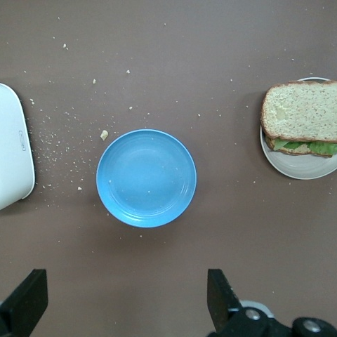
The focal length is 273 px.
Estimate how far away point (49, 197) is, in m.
0.57
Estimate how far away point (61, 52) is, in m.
0.52
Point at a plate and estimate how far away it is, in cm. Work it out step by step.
Position in the image: (301, 166)
Edge pixels: (262, 148), (336, 169)
Size in the image = sqrt((336 - 262)^2 + (169 - 148)^2) = 77 px
Real size ≈ 15.9 cm
Distance = focal length * real size / size in the image = 273 * 15.9 / 77 = 56.4 cm
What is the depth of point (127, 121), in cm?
54.6
